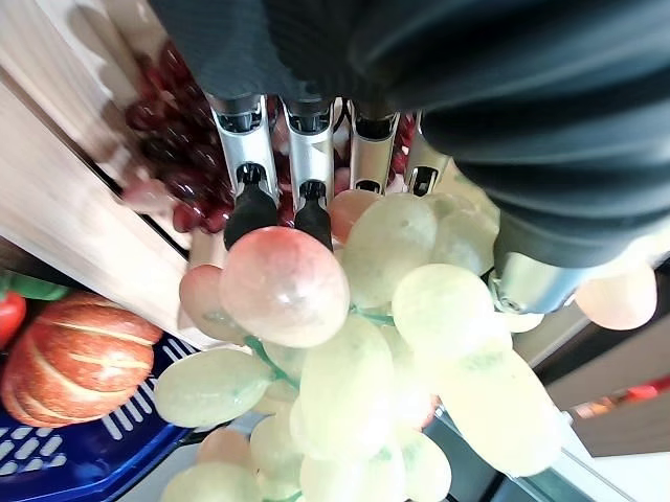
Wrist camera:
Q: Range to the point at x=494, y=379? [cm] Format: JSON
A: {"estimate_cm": 8.1}
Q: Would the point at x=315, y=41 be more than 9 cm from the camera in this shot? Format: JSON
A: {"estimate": false}
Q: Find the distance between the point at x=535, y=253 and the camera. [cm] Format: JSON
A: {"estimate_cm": 7.1}
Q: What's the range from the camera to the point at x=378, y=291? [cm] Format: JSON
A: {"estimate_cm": 9.6}
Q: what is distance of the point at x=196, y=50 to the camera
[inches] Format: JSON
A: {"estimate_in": 2.7}
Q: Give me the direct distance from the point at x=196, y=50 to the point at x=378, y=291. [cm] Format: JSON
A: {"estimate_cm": 7.2}
